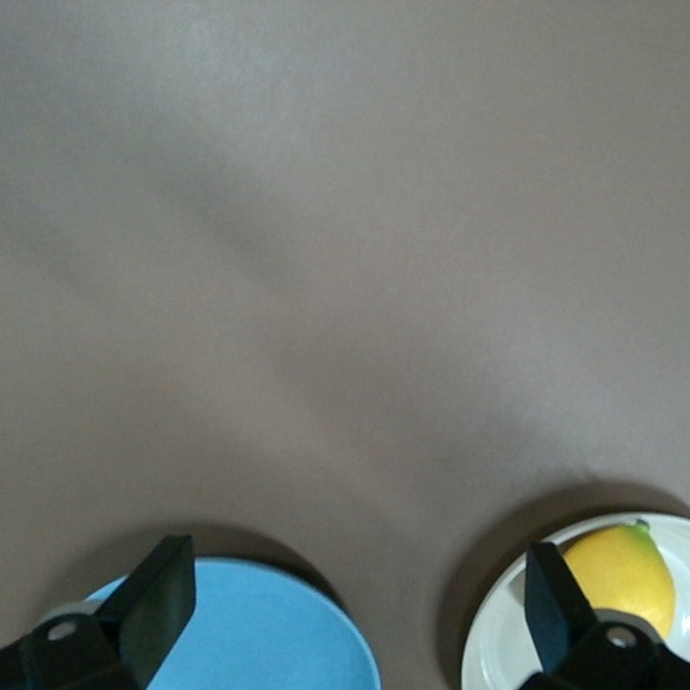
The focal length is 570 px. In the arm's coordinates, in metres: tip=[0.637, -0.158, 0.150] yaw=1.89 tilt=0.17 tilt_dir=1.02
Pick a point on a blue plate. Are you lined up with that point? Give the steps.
Blue plate: pixel (265, 635)
Where the gripper would land: (348, 409)
Offset right in the picture ≈ -0.055 m
Offset up in the picture ≈ -0.137 m
Picture right, in the arm's axes = (cos(yaw), sin(yaw)) = (cos(1.89), sin(1.89)) = (-0.314, 0.949)
Picture up, in the arm's axes = (-sin(yaw), cos(yaw)) = (-0.949, -0.314)
Move = offset right × picture right + offset up × picture up = -0.055 × (-0.314, 0.949) + (-0.137) × (-0.949, -0.314) = (0.147, -0.009) m
New position = tip + move = (0.637, -0.158) + (0.147, -0.009) = (0.784, -0.167) m
Distance to move = √(0.147² + (-0.009)²) = 0.147 m
Lined up (within 0.02 m)? 0.147 ≥ 0.02, so no
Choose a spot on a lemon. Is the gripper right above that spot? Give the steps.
Lemon: pixel (616, 562)
Where the gripper would land: (348, 409)
Offset right in the picture ≈ 0.137 m
Offset up in the picture ≈ -0.078 m
Picture right, in the arm's axes = (cos(yaw), sin(yaw)) = (cos(1.89), sin(1.89)) = (-0.314, 0.949)
Picture up, in the arm's axes = (-sin(yaw), cos(yaw)) = (-0.949, -0.314)
Move = offset right × picture right + offset up × picture up = 0.137 × (-0.314, 0.949) + (-0.078) × (-0.949, -0.314) = (0.031, 0.155) m
New position = tip + move = (0.637, -0.158) + (0.031, 0.155) = (0.668, -0.003) m
Distance to move = √(0.031² + 0.155²) = 0.158 m
Lined up (within 0.02 m)? 0.158 ≥ 0.02, so no
